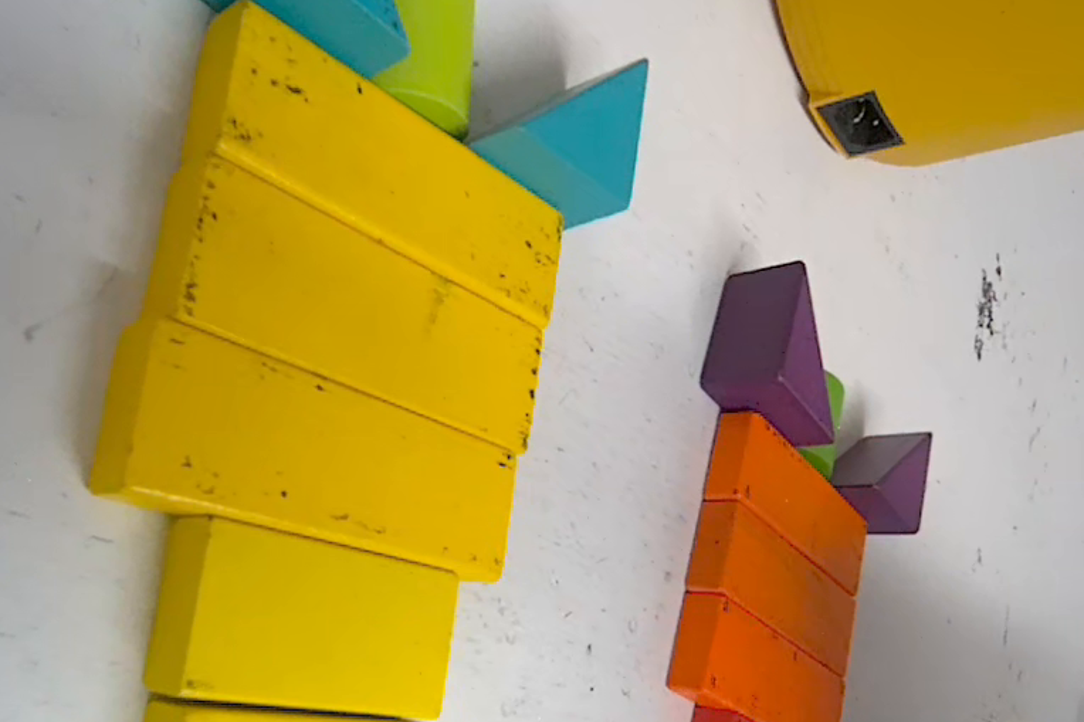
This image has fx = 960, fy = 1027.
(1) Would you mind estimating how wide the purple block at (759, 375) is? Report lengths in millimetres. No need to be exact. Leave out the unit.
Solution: 36
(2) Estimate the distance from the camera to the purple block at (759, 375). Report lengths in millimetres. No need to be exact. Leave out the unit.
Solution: 296
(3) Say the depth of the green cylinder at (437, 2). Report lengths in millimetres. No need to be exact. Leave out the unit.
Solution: 208
